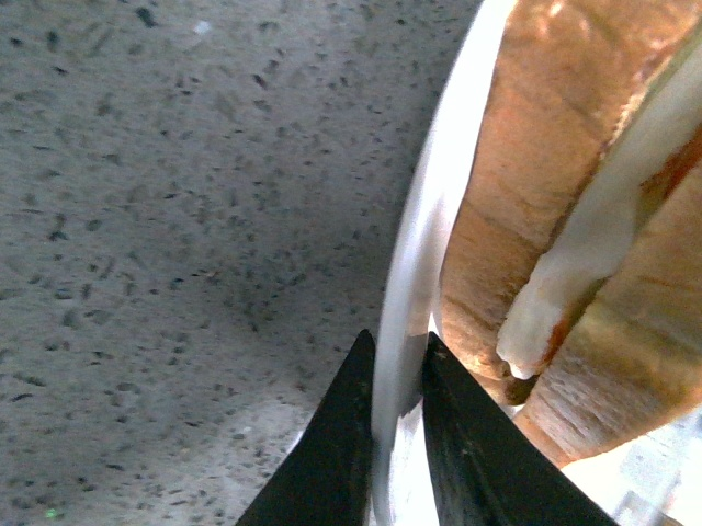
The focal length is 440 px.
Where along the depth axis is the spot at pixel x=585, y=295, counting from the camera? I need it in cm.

8.3

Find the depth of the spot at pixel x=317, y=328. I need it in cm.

10.4

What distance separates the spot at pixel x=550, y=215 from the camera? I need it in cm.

8.1

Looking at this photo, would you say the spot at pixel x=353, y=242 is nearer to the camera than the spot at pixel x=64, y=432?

No

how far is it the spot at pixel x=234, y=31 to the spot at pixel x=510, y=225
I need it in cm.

6.0

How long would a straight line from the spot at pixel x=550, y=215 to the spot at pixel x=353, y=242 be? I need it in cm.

4.2

